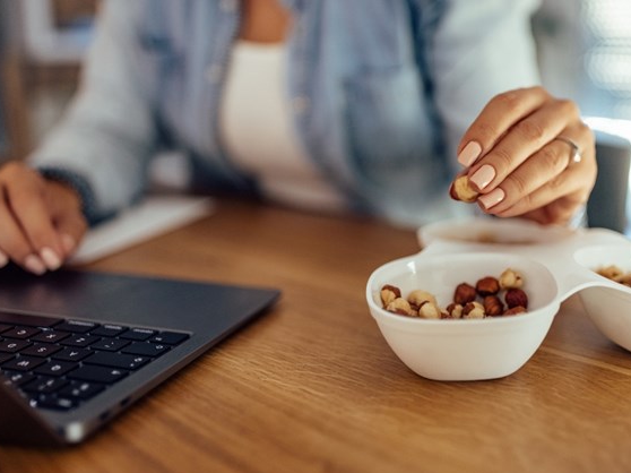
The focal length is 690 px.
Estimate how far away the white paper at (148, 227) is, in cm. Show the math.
Endpoints: (68, 262), (214, 204)
True size ≈ 18.3 cm
Size in the image = √((214 - 68)² + (262 - 204)²) = 157 px
Distance from the camera = focal length × true size / size in the image = 690 × 18.3 / 157 = 80.4 cm
